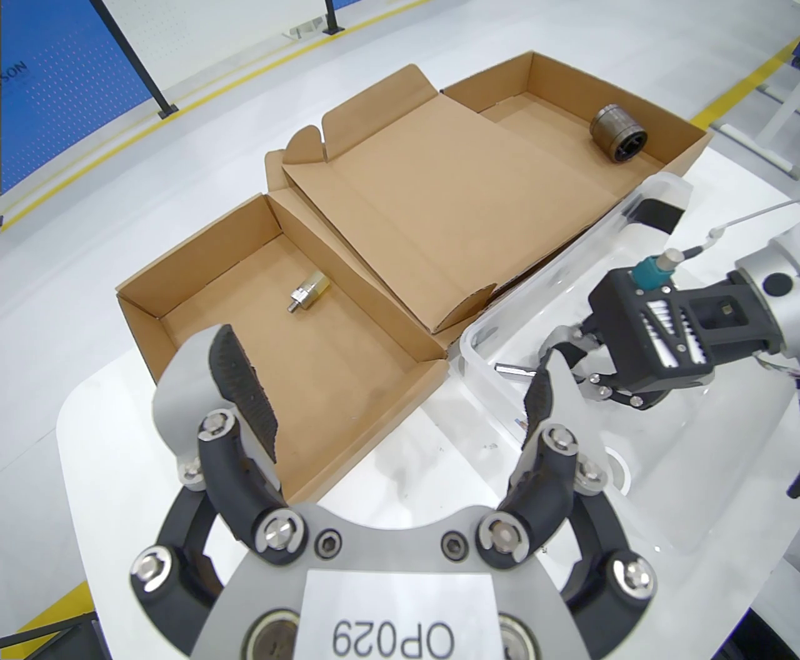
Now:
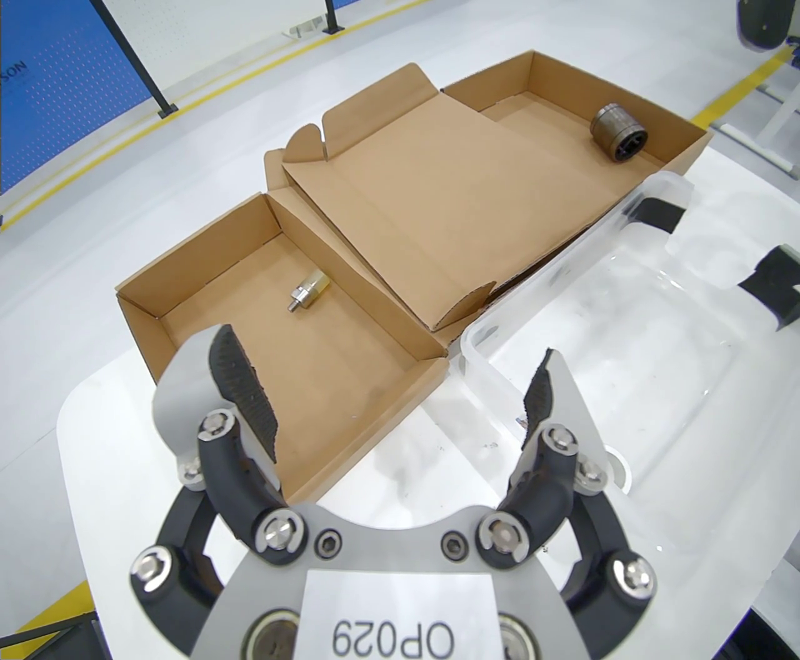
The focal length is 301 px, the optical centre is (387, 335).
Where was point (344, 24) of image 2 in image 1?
[344, 24]
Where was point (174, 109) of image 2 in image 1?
[174, 109]
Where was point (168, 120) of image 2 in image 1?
[168, 120]
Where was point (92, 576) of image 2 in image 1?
[91, 577]
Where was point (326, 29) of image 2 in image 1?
[326, 29]
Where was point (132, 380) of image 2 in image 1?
[133, 381]
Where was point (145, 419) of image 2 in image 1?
[145, 420]
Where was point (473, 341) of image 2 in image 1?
[472, 342]
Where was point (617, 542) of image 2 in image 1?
on the gripper
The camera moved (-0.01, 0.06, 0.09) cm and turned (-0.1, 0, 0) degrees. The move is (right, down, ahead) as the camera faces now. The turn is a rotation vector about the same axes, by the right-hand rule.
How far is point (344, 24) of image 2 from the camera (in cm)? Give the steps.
In image 1: (344, 24)
Lens distortion: too large to triangulate
Depth ≈ 233.4 cm
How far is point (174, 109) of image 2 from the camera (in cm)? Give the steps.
In image 1: (174, 109)
Lens distortion: too large to triangulate
Depth ≈ 200.5 cm
